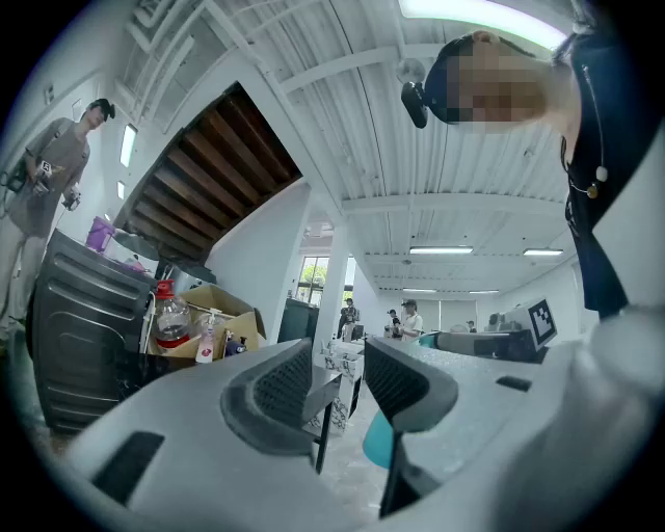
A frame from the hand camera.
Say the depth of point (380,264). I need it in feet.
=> 13.7 ft
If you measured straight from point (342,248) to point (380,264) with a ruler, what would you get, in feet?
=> 7.1 ft
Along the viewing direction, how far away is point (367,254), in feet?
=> 13.0 ft
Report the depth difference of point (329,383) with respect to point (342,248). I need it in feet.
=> -5.5 ft
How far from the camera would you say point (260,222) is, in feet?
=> 6.4 ft
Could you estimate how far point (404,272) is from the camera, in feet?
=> 14.5 ft
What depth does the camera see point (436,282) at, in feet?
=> 13.7 ft
